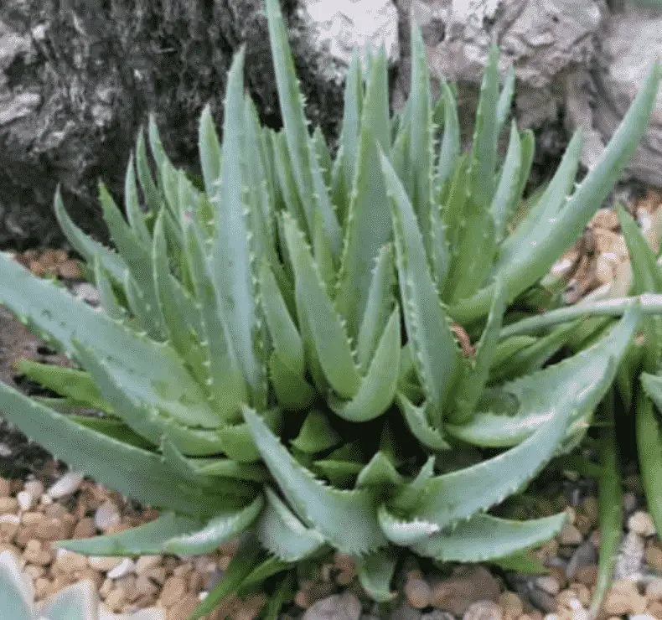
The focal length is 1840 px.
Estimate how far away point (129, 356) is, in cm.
114.3
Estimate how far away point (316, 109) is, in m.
1.402
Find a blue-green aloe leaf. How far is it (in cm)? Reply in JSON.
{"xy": [421, 302], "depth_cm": 106.8}
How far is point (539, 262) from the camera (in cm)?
117.5
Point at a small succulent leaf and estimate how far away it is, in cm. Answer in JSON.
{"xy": [235, 239], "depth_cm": 107.6}
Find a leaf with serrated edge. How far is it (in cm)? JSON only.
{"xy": [365, 204], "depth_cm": 110.6}
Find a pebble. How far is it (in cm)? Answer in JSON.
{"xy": [465, 590], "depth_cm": 112.9}
